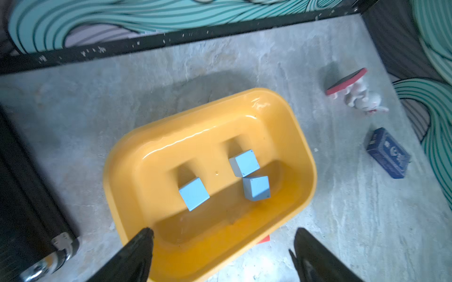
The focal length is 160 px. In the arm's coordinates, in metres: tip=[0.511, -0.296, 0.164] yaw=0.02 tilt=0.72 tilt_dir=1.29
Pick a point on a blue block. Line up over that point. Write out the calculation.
Blue block: at (256, 185)
Going straight down, the gripper lands at: (199, 205)
Gap right in the picture ~ 0.082 m
Gap up in the picture ~ 0.022 m
Picture right, in the arm's axes = (cos(yaw), sin(yaw)) = (cos(0.02), sin(0.02)) = (1.000, 0.020)
Picture up, in the arm's axes = (-sin(yaw), cos(yaw)) = (-0.020, 1.000)
Move = gap right * picture right + gap up * picture up = 0.082 * (1.000, 0.020) + 0.022 * (-0.020, 1.000) = (0.082, 0.024) m
Goal = tip + move = (0.511, -0.296) + (0.082, 0.024) = (0.593, -0.272) m
Distance to move = sqrt(0.082**2 + 0.024**2) = 0.085 m
Lined up to begin with (within 0.02 m)? 0.085 >= 0.02, so no
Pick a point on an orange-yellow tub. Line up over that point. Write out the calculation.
Orange-yellow tub: at (181, 148)
Going straight down, the gripper lands at: (199, 205)
Gap right in the picture ~ -0.027 m
Gap up in the picture ~ 0.073 m
Picture right, in the arm's axes = (cos(yaw), sin(yaw)) = (cos(0.02), sin(0.02)) = (1.000, 0.020)
Picture up, in the arm's axes = (-sin(yaw), cos(yaw)) = (-0.020, 1.000)
Move = gap right * picture right + gap up * picture up = -0.027 * (1.000, 0.020) + 0.073 * (-0.020, 1.000) = (-0.028, 0.072) m
Goal = tip + move = (0.511, -0.296) + (-0.028, 0.072) = (0.483, -0.224) m
Distance to move = sqrt((-0.028)**2 + 0.072**2) = 0.077 m
Lined up to begin with (within 0.02 m)? 0.077 >= 0.02, so no
